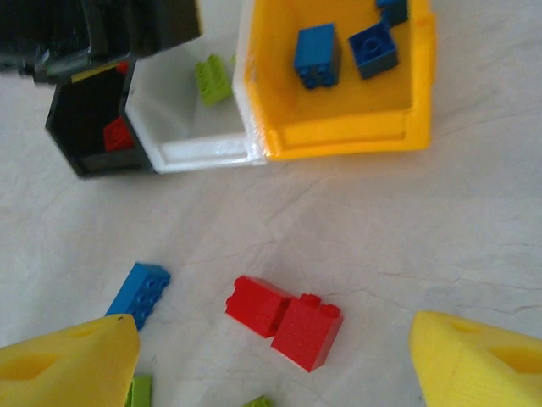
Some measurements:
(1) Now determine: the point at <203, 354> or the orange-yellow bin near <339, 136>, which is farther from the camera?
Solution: The point at <203, 354>
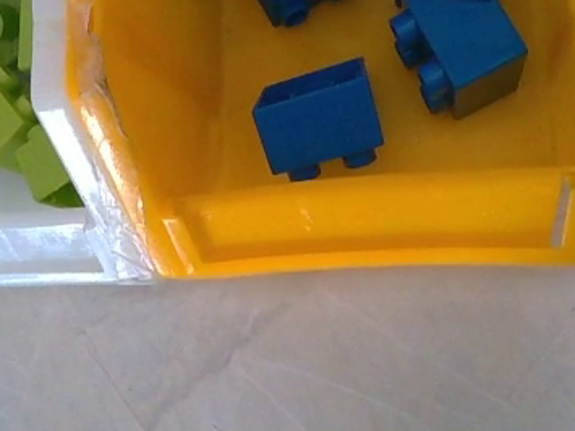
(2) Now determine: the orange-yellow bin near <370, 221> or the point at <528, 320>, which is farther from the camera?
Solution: The point at <528, 320>
